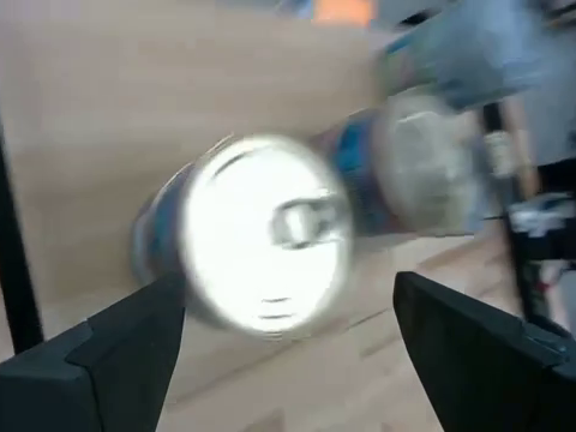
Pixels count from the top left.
### Camera view: the tin at column 244, row 226 left or right of the gripper?
a: right
b: left
b

### In the direction the gripper is pointing, how far off is the tin at column 244, row 226?
a: 4.4 centimeters
b: 15.1 centimeters
c: 8.1 centimeters
a

